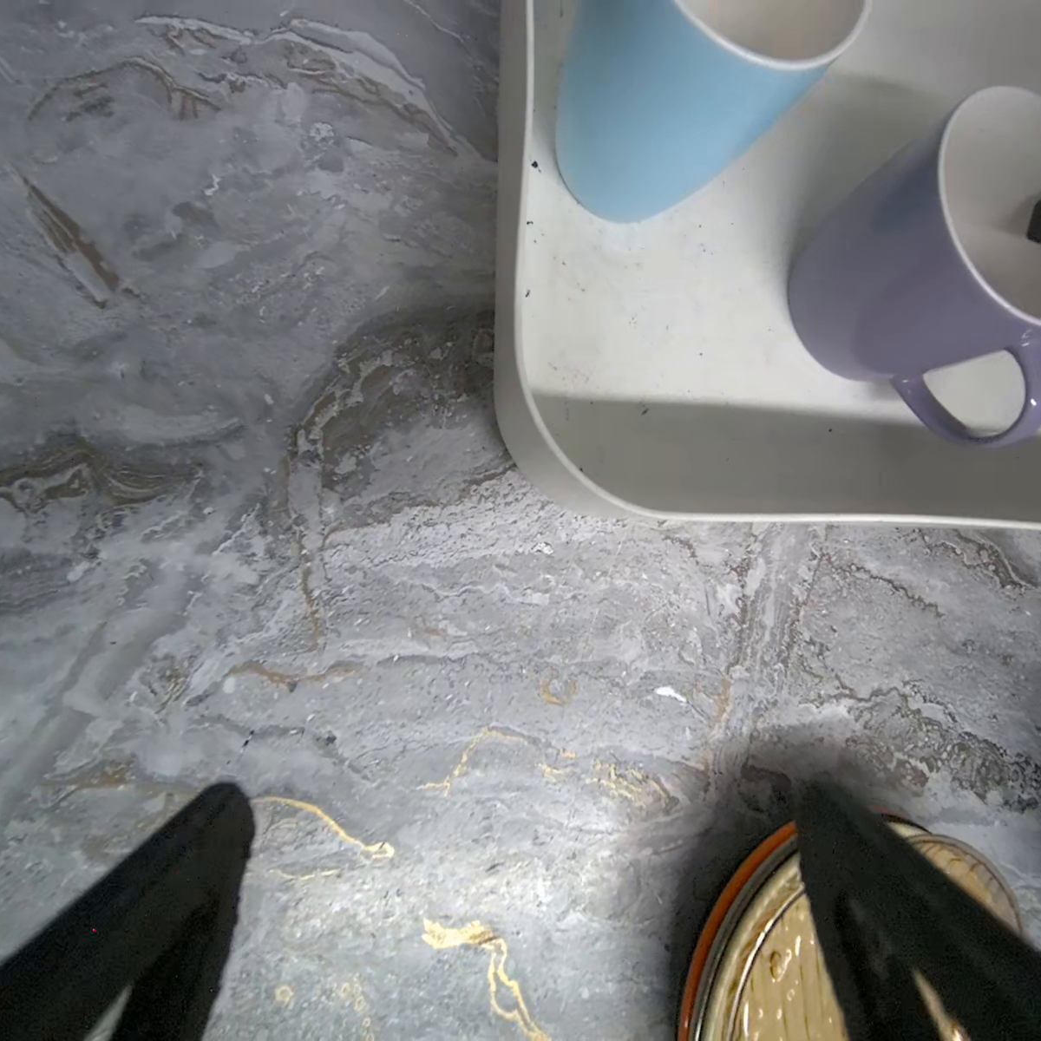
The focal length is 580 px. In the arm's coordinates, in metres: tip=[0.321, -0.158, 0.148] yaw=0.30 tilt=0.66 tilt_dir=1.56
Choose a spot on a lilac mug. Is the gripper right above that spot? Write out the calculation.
Lilac mug: pixel (925, 284)
Going straight down, the gripper lands at: (438, 687)
Error right in the image ≈ 0.169 m
Error up in the image ≈ 0.140 m
Image right, in the arm's axes = (cos(yaw), sin(yaw)) = (cos(0.30), sin(0.30)) = (0.955, 0.296)
Image up, in the arm's axes = (-sin(yaw), cos(yaw)) = (-0.296, 0.955)
Move = error right · image right + error up · image up = 0.169 · (0.955, 0.296) + 0.140 · (-0.296, 0.955) = (0.120, 0.184) m
New position = tip + move = (0.321, -0.158) + (0.120, 0.184) = (0.441, 0.026) m
Distance to move = √(0.120² + 0.184²) = 0.220 m
Lined up (within 0.02 m)? 0.220 ≥ 0.02, so no
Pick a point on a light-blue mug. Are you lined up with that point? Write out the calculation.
Light-blue mug: pixel (682, 74)
Going straight down, the gripper lands at: (438, 687)
Error right in the image ≈ 0.059 m
Error up in the image ≈ 0.180 m
Image right, in the arm's axes = (cos(yaw), sin(yaw)) = (cos(0.30), sin(0.30)) = (0.955, 0.296)
Image up, in the arm's axes = (-sin(yaw), cos(yaw)) = (-0.296, 0.955)
Move = error right · image right + error up · image up = 0.059 · (0.955, 0.296) + 0.180 · (-0.296, 0.955) = (0.003, 0.189) m
New position = tip + move = (0.321, -0.158) + (0.003, 0.189) = (0.324, 0.031) m
Distance to move = √(0.003² + 0.189²) = 0.189 m
Lined up (within 0.02 m)? 0.189 ≥ 0.02, so no
